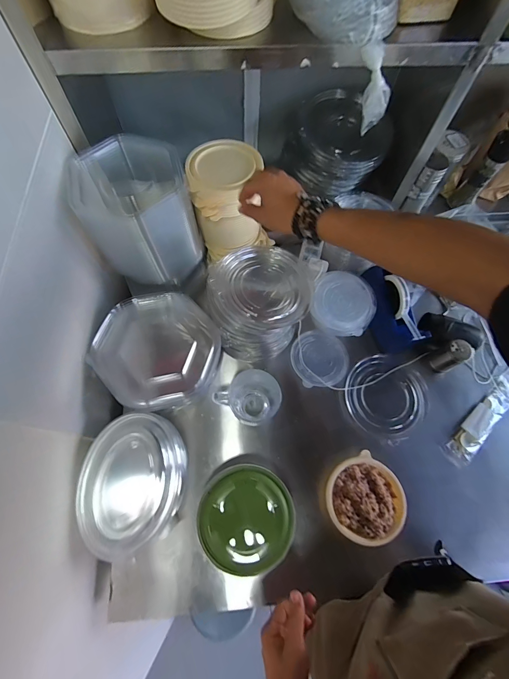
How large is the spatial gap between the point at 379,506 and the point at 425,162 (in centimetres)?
72.8

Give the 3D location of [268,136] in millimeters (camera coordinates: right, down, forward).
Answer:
(36, -534, 826)

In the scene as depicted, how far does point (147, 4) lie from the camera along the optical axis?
458 millimetres

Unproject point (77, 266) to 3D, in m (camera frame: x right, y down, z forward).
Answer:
(-0.335, -0.137, 0.594)

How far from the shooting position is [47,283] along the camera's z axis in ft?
1.720

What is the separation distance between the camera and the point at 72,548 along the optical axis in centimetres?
52.5

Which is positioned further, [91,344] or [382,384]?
[382,384]

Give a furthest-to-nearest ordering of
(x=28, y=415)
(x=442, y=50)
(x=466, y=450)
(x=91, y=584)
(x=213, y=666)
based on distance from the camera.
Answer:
1. (x=213, y=666)
2. (x=466, y=450)
3. (x=91, y=584)
4. (x=442, y=50)
5. (x=28, y=415)

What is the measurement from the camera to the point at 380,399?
2.536 feet

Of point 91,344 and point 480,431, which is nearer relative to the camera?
point 91,344

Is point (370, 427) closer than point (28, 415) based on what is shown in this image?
No

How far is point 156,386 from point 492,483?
747mm

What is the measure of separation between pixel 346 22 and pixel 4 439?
74.8 cm

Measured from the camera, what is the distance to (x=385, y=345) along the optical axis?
0.768 metres

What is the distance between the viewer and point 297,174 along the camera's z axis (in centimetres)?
77.3

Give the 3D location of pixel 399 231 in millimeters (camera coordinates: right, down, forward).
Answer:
(163, -122, 354)

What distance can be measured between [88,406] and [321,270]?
56.7 centimetres

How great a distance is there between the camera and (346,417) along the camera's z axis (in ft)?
2.409

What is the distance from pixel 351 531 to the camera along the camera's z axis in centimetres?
58.4

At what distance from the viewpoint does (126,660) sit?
60.9cm

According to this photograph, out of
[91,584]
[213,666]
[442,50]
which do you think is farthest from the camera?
[213,666]

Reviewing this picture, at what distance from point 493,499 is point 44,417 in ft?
2.872

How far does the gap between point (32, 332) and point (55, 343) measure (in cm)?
4.9
